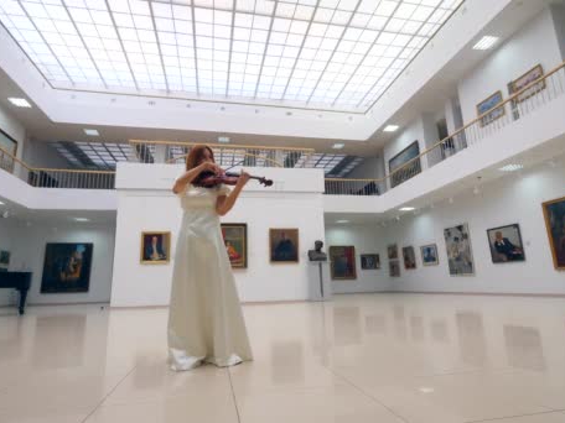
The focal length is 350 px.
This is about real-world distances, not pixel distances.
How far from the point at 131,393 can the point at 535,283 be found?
14786mm

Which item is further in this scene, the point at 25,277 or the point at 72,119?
the point at 72,119

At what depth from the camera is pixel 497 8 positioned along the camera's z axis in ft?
40.3

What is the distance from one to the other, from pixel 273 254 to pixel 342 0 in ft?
37.9

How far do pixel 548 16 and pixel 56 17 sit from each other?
19698 millimetres

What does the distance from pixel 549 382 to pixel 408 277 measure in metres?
20.2

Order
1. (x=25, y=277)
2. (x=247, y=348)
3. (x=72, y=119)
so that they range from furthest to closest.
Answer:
(x=72, y=119) > (x=25, y=277) > (x=247, y=348)

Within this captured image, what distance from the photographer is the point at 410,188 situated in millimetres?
17281

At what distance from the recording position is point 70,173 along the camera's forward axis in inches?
969

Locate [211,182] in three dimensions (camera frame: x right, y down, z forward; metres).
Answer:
(-0.72, -0.29, 3.51)

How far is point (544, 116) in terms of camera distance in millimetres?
10256

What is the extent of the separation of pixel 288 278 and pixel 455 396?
13.4 m

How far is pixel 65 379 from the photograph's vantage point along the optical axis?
9.51 ft

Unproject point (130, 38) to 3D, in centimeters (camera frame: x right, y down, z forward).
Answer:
(-735, -837, 1690)

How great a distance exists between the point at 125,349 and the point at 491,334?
4695mm

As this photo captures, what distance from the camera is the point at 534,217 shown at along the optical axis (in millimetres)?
12961

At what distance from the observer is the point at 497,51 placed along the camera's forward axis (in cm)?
1433

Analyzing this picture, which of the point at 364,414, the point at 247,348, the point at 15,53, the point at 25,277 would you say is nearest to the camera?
the point at 364,414

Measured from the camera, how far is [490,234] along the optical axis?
595 inches

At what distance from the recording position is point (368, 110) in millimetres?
23053

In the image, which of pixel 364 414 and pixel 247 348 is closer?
pixel 364 414

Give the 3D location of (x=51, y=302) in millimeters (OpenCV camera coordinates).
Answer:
(-13453, 5309, 20349)

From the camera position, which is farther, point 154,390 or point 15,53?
point 15,53
